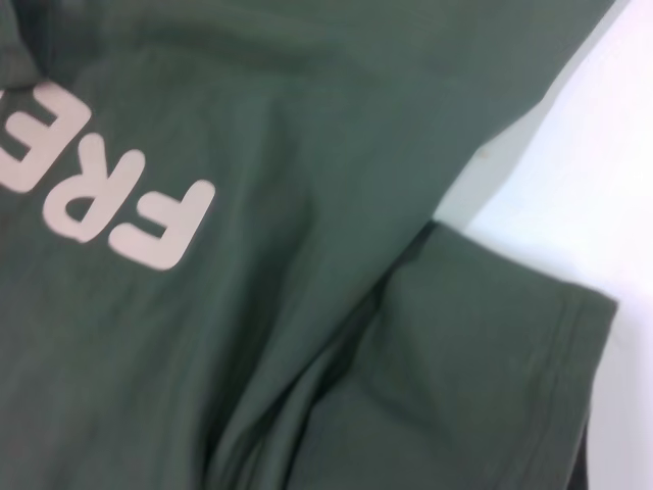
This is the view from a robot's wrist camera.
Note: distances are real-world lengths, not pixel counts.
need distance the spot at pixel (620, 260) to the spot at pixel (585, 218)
~0.025 metres
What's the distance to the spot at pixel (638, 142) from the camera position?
~0.311 metres
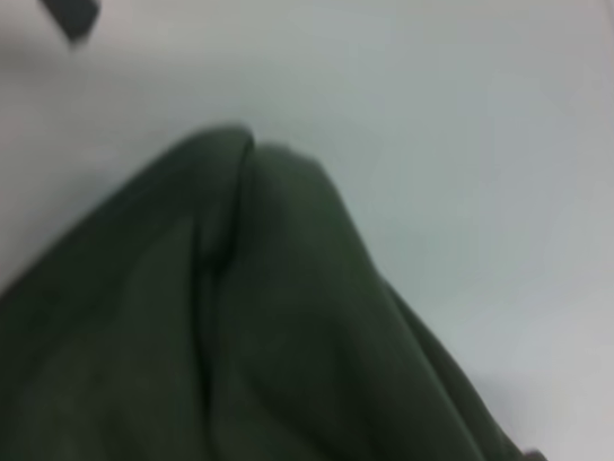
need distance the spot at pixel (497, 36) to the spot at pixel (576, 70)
~0.055 metres
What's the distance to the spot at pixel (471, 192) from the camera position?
~0.358 metres
